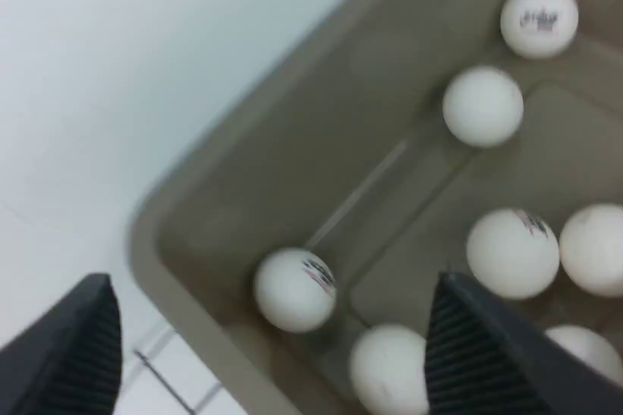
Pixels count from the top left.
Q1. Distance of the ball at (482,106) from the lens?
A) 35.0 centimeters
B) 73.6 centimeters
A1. A)

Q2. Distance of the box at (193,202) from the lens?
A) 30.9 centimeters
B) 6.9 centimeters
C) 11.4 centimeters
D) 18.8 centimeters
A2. A)

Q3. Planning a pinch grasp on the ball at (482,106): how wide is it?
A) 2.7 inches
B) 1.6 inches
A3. B)

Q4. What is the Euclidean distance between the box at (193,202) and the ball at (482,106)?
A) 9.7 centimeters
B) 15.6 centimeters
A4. B)

